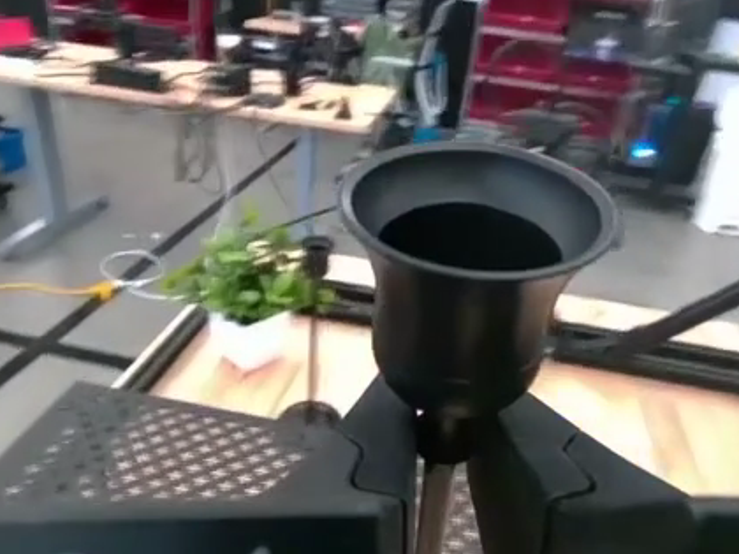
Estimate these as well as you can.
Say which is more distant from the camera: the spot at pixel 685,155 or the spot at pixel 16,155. The spot at pixel 685,155.
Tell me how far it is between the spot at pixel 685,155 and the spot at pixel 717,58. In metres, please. About 0.60 m.
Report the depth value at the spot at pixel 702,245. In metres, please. About 3.31 m.
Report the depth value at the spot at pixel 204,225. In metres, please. About 2.87 m.
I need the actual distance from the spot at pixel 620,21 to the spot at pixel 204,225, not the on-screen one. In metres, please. About 3.01 m.
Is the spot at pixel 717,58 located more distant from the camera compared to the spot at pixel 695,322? Yes.
